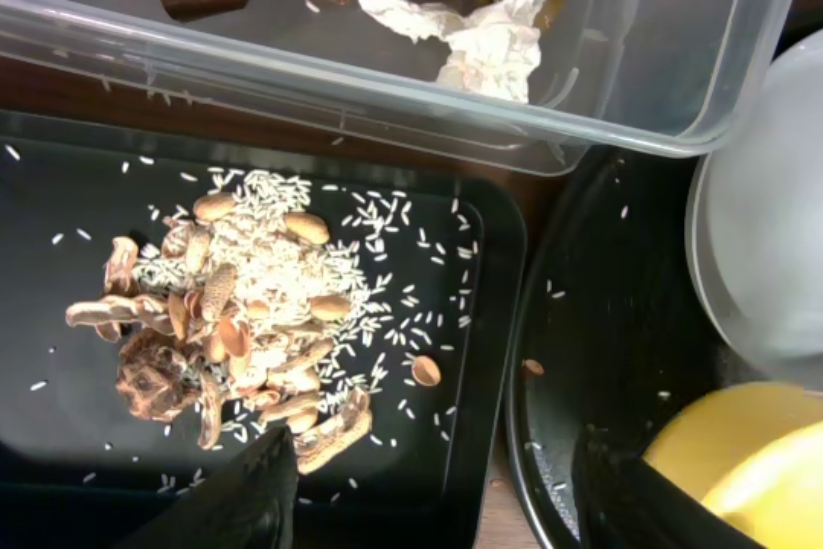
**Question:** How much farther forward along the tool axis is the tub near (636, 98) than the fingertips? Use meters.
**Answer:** around 0.144 m

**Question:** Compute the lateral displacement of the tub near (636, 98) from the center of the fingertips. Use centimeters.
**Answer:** 8.2 cm right

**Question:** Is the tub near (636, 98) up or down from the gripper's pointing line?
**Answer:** up

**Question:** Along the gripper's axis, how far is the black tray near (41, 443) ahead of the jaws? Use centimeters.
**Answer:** around 10.5 cm

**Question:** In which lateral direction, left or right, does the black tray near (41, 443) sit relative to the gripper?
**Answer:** left

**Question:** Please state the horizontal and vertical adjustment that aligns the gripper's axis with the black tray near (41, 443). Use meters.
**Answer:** 0.190 m left / 0.104 m down

